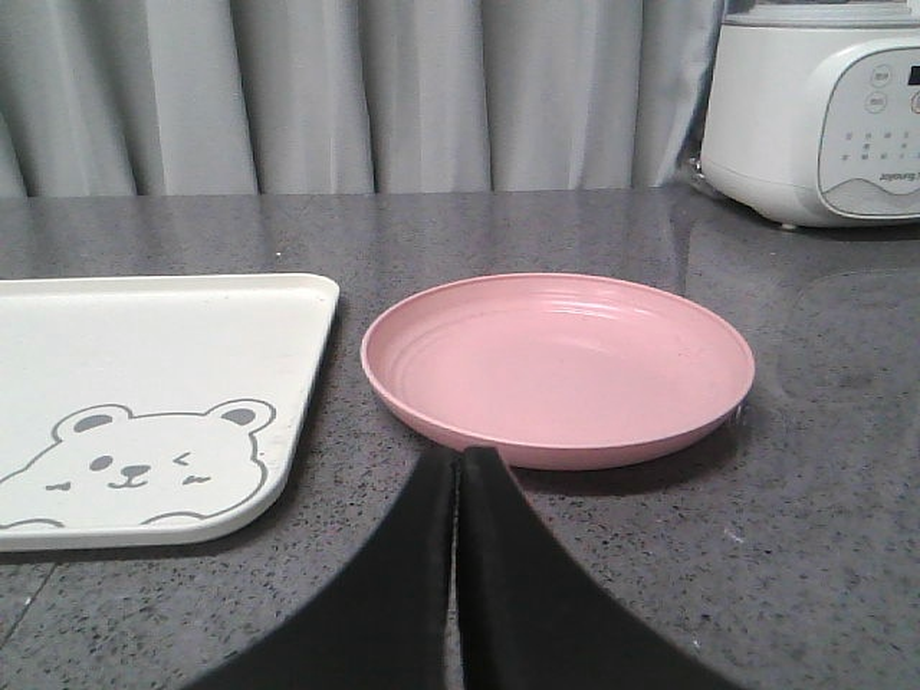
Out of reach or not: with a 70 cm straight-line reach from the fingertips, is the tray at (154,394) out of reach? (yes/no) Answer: no
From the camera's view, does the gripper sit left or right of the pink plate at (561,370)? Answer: left
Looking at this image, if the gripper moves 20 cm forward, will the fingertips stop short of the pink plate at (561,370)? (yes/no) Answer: yes
